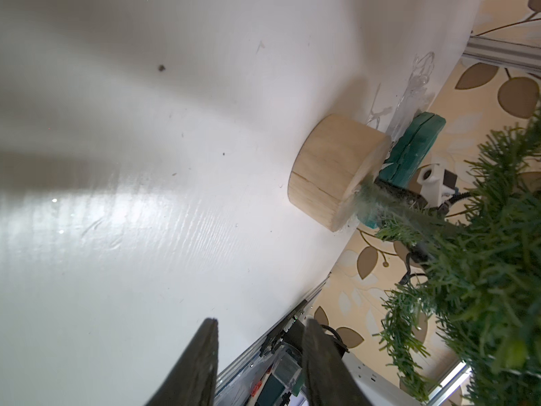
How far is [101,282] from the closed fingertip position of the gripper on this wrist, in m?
0.082

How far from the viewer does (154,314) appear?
153 mm

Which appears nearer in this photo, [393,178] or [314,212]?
[314,212]

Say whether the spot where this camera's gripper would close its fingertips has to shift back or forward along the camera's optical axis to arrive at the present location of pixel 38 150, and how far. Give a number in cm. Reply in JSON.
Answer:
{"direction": "back", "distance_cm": 2.8}

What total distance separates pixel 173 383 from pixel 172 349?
0.167 metres

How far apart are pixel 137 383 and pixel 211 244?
13.0cm

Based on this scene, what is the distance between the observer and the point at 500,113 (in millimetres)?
601

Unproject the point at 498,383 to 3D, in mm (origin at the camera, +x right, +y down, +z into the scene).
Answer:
(143, 106, 147)

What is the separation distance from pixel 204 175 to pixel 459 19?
511 millimetres

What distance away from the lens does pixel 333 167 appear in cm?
18.3

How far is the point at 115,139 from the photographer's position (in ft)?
0.269

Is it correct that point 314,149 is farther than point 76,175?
Yes

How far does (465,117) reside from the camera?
25.13 inches

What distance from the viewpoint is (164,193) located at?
110 mm

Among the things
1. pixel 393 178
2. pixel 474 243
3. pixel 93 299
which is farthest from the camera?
pixel 393 178

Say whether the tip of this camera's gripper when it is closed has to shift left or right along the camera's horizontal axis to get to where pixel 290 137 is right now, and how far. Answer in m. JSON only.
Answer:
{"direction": "right", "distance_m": 0.019}

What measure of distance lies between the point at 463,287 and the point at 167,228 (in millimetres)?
186

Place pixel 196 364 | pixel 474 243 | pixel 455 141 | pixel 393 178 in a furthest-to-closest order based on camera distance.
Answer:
pixel 455 141 > pixel 393 178 > pixel 474 243 > pixel 196 364

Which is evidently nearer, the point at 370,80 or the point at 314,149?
the point at 314,149

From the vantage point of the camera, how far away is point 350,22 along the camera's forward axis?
15.8 cm

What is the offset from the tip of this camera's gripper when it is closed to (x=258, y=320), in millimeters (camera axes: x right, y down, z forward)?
(-18, 132, 282)

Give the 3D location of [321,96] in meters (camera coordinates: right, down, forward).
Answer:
(0.039, -0.077, 0.177)

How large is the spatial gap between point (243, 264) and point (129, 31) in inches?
7.37

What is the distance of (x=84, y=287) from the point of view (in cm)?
10.2

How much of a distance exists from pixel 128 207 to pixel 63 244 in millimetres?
26

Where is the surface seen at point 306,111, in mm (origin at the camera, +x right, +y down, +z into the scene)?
(26, -64, 171)

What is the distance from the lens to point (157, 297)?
14.6 centimetres
